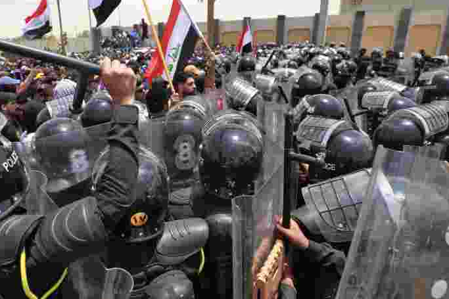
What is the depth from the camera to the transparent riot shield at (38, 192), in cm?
213.9
